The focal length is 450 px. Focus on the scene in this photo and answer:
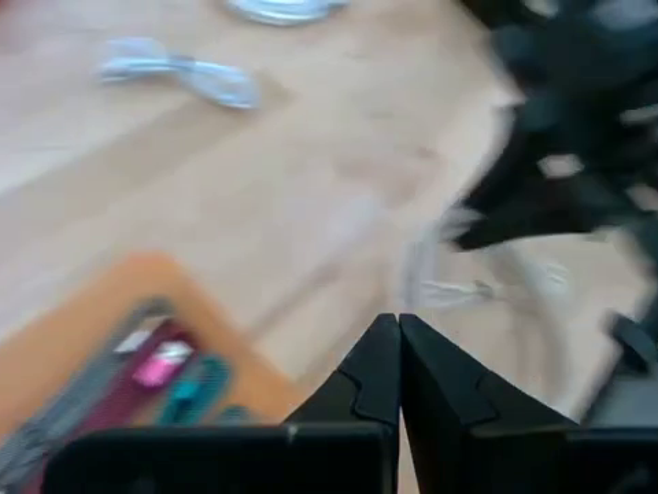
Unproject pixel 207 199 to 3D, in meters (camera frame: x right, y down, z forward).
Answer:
(-0.096, -0.038, 0.361)

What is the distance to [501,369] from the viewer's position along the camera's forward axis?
14.22 inches

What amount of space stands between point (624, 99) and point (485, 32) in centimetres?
42.9

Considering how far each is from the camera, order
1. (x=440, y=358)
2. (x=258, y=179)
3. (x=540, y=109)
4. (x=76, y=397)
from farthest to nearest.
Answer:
(x=258, y=179), (x=76, y=397), (x=540, y=109), (x=440, y=358)

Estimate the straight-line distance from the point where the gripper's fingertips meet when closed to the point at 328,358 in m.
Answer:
0.23

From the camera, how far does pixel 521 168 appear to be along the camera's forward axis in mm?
238

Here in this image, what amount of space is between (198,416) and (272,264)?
12.1cm

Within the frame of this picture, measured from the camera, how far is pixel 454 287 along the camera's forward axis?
0.38 m

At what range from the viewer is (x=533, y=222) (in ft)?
0.78

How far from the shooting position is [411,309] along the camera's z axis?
14.33 inches

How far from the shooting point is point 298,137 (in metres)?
0.41

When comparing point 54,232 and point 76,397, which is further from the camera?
point 54,232

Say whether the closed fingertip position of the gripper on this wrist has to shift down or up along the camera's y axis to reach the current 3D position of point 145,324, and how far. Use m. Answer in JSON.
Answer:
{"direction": "down", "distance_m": 0.031}

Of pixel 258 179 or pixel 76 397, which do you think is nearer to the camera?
pixel 76 397

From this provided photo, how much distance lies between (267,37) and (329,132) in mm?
123

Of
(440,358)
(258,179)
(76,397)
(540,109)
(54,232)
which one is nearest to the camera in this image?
(440,358)

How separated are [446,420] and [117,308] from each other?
0.972 ft

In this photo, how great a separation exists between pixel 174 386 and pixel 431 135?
12.96 inches

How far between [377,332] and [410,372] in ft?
0.04

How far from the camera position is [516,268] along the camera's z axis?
1.335ft

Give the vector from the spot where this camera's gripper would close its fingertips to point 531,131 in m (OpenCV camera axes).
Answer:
(0.089, -0.080, 0.116)

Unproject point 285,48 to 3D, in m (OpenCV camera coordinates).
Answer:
(-0.043, -0.198, 0.448)

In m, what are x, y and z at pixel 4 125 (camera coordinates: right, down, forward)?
(-0.243, -0.091, 0.345)

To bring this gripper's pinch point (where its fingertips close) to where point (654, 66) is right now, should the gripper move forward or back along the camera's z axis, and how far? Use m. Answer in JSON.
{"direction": "forward", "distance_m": 0.056}

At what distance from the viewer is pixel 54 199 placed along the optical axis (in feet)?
1.09

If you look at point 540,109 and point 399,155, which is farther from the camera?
point 399,155

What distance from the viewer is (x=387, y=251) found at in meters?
0.38
